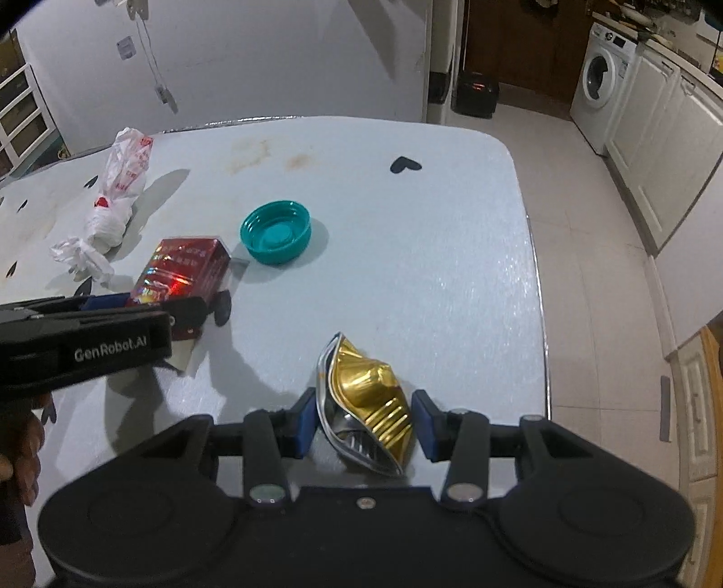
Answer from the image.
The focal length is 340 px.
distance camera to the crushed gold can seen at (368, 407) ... 12.8 cm.
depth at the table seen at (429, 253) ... 21.8 cm.
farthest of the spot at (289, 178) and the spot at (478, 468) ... The spot at (289, 178).
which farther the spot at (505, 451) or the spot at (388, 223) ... The spot at (388, 223).
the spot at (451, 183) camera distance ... 25.4 cm.
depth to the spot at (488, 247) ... 21.9 cm.
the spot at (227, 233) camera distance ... 23.8 cm.
